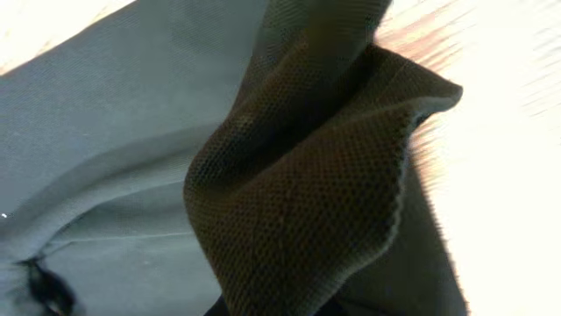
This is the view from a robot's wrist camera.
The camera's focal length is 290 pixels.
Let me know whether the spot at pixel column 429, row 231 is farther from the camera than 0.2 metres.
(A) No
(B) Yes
(A) No
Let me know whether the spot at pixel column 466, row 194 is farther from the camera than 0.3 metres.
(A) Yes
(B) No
(B) No
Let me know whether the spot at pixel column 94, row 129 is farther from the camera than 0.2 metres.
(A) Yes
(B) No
(B) No
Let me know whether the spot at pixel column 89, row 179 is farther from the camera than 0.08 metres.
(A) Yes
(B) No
(A) Yes
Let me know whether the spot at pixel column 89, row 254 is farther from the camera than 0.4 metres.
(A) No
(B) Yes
(A) No
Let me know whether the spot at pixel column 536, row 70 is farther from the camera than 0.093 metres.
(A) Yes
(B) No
(A) Yes
